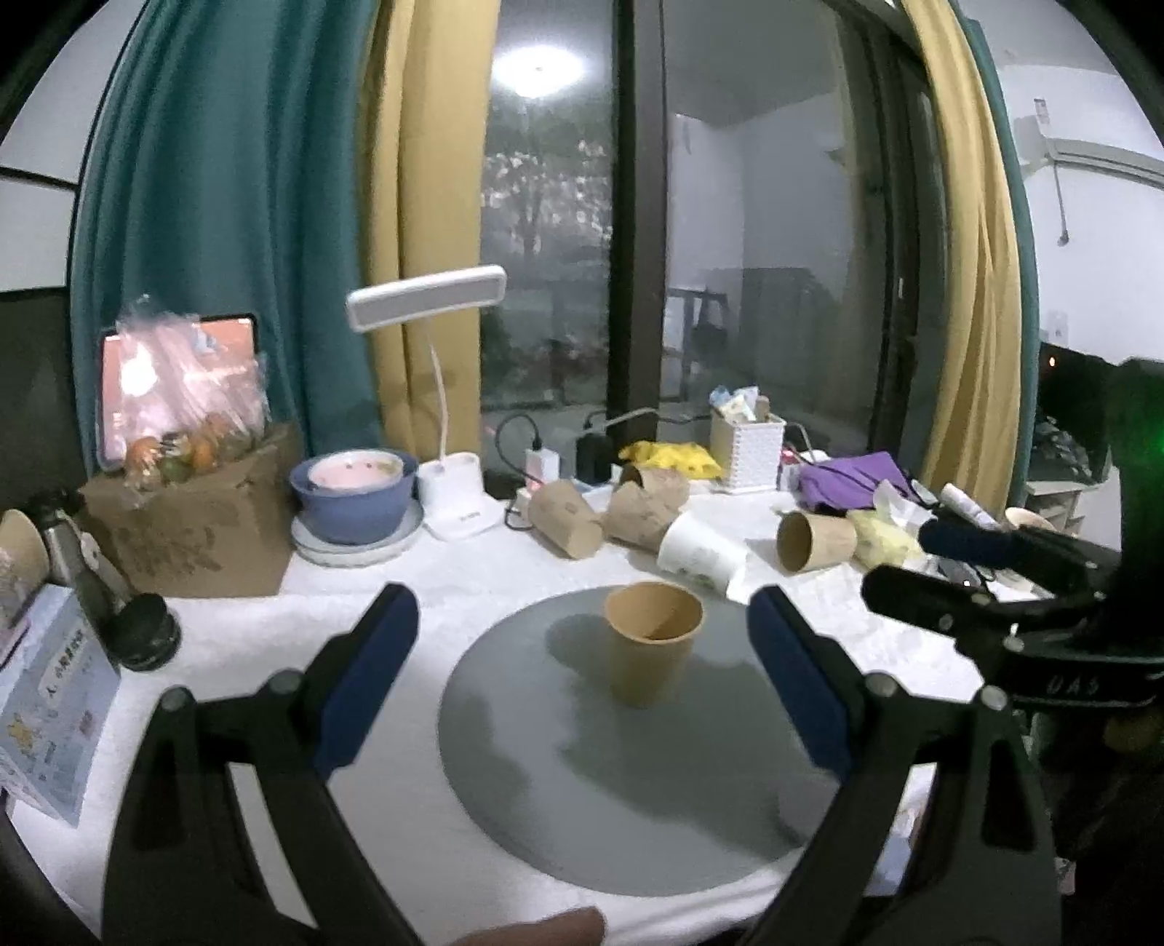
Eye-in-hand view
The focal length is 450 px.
the white cup located at (692, 550) width, estimated - 2.2in
the cardboard box located at (216, 533) camera distance - 13.1in
distance the cardboard box located at (216, 533) to the white basket located at (746, 451) - 27.8in
farther target (the white cup located at (692, 550), the brown paper cup located at (656, 618)) - the white cup
the white basket camera range - 25.9in
